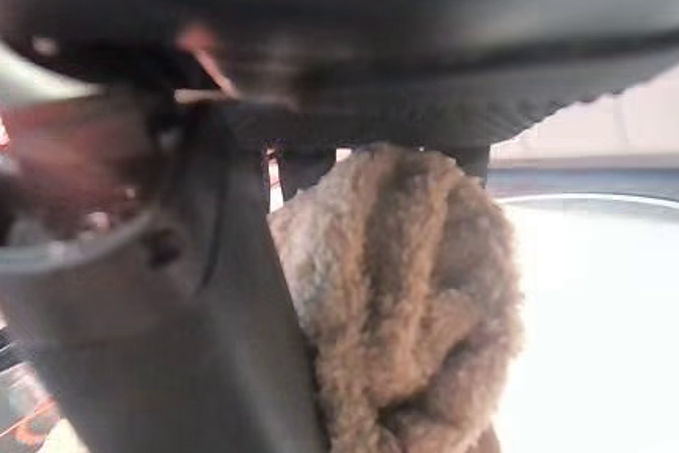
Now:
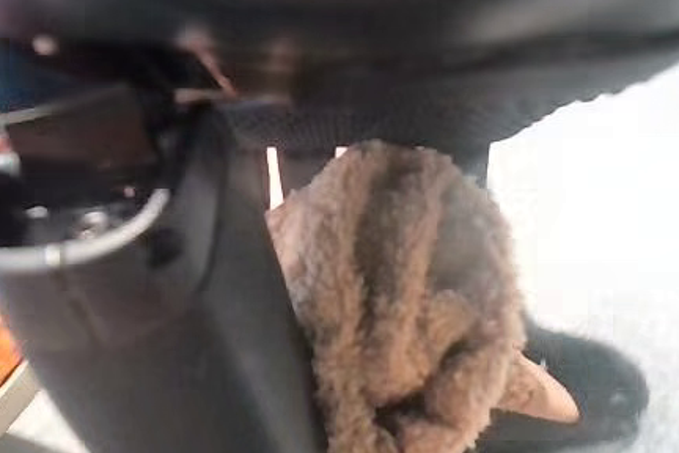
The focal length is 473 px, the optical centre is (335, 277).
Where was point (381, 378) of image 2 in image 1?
moved
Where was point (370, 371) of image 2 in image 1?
moved
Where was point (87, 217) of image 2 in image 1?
moved
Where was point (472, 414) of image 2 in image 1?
moved
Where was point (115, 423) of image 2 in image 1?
on the gripper
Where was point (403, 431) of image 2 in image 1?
moved
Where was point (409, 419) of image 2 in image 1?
moved
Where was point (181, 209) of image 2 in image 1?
on the gripper
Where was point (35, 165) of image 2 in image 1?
on the gripper
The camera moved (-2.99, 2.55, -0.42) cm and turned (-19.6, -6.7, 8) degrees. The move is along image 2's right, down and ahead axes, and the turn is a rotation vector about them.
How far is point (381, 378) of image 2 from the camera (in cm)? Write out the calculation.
Same point in image 1: it moved, so can't triangulate
Estimated depth ≈ 7.7 cm
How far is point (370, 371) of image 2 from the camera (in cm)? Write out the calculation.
Same point in image 1: it moved, so can't triangulate
Estimated depth ≈ 7.7 cm
